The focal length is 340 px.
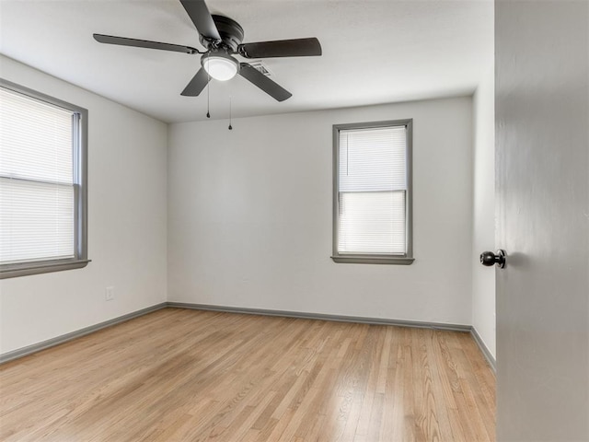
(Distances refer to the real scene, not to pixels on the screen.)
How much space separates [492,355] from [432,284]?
3.67ft

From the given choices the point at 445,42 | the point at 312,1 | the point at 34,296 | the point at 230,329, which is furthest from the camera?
the point at 230,329

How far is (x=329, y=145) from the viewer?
3.99 m

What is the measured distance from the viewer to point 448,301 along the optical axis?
11.9 ft

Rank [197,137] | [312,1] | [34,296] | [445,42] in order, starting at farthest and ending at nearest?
1. [197,137]
2. [34,296]
3. [445,42]
4. [312,1]

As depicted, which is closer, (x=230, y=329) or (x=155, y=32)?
(x=155, y=32)

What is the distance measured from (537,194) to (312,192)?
10.8 feet

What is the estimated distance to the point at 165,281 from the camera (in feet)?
15.1

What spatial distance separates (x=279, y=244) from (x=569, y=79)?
3646mm

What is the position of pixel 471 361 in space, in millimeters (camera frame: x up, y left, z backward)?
(-1139, -1438, -2758)

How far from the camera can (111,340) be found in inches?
128

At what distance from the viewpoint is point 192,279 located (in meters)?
4.52

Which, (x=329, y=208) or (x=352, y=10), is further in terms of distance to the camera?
(x=329, y=208)

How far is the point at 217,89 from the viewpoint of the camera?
11.1 ft

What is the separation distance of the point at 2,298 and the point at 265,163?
2.82 meters

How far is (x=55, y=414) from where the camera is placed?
78.2 inches

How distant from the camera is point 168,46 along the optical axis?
6.69 ft

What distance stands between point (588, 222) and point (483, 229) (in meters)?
2.70

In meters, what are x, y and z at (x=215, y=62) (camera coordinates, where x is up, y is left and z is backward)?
(1.01, 0.50, -2.17)

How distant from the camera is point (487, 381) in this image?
7.84 ft

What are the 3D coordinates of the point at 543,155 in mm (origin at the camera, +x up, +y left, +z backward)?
(145, -549, -750)

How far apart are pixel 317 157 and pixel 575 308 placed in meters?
3.54

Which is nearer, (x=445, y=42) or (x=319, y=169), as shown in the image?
(x=445, y=42)
